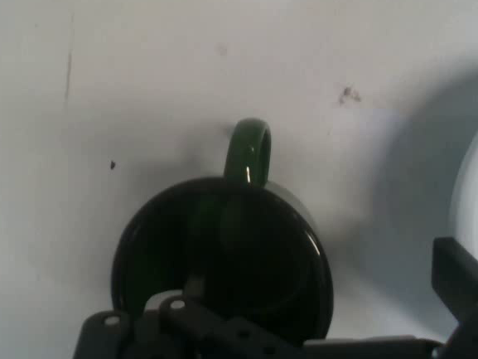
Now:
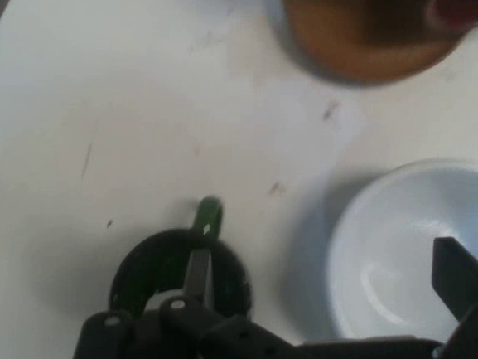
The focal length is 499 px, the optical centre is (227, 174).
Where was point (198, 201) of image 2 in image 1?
[232, 126]
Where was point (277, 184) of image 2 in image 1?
[349, 89]
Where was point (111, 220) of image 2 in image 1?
[114, 162]
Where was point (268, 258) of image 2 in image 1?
[341, 200]
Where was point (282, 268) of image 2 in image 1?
[363, 213]
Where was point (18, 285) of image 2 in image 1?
[8, 253]
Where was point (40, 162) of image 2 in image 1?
[8, 86]
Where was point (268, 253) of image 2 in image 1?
[341, 193]
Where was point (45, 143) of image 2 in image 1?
[11, 58]
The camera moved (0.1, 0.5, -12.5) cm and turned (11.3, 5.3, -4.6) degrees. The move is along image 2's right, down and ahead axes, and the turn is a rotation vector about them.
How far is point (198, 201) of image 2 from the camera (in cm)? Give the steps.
Match in image 1: (232, 126)
Lens distortion: small
Without the rotation = (232, 126) rotated by (-11.3, -5.3, 4.6) degrees = (186, 223)
Shift in y = 223 - 201 = 22 px
Pixels from centre = 223 - 174 = 49 px
Depth = (focal length * move down - pixels from centre * move ahead) / shift = (499 * 0.5 - 49 * (-12.5)) / 22 = (249.5 - (-612.5)) / 22 = 862 / 22 = 39.2 cm
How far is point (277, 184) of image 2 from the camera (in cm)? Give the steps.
Match in image 1: (349, 89)
Lens distortion: small
Without the rotation = (349, 89) rotated by (-11.3, -5.3, 4.6) degrees = (302, 197)
Shift in x = 302 - 277 = 25 px
Pixels from centre = 302 - 227 = 75 px
Depth = (focal length * move right - pixels from centre * move ahead) / shift = (499 * 0.1 - 75 * (-12.5)) / 25 = (49.9 - (-937.5)) / 25 = 987.4 / 25 = 39.5 cm
